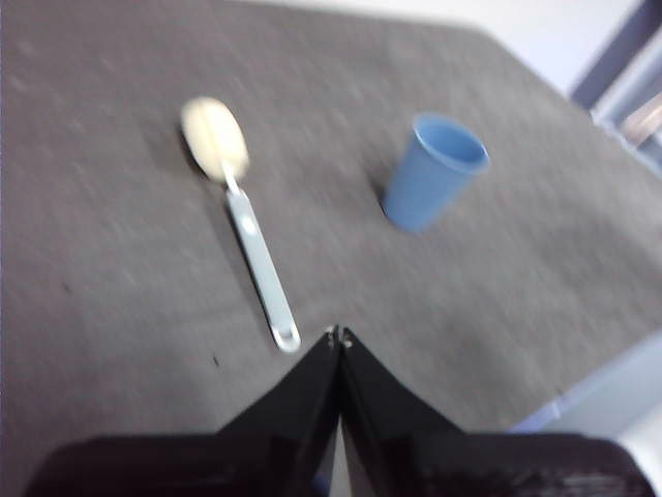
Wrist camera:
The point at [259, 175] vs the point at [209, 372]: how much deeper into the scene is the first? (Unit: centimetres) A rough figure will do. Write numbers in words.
sixteen centimetres
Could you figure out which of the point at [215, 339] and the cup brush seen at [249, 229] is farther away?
the cup brush seen at [249, 229]
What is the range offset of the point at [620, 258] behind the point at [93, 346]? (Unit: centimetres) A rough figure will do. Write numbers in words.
thirty-two centimetres
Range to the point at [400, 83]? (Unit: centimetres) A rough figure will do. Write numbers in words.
seventy-five centimetres
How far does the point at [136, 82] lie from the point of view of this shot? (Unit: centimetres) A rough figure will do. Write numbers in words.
fifty-two centimetres
